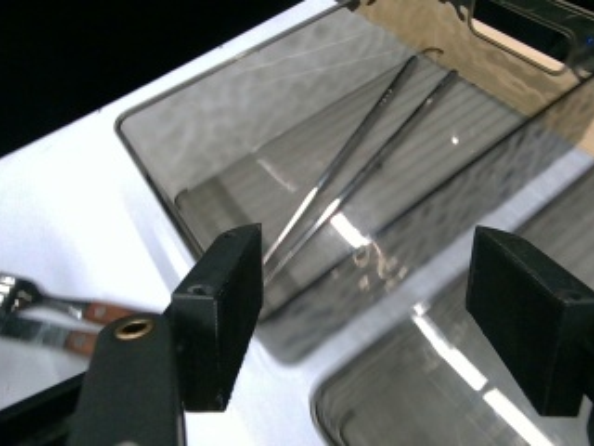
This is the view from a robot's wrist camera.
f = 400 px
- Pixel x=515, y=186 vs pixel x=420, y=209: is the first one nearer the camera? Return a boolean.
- false
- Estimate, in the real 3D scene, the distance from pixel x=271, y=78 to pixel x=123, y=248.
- ~15.3 centimetres
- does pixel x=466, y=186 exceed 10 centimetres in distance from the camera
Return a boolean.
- true
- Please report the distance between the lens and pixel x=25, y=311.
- ~26.4 centimetres
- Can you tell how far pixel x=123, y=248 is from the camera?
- ~28.2 centimetres
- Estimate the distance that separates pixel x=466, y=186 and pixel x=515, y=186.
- ~7.3 centimetres
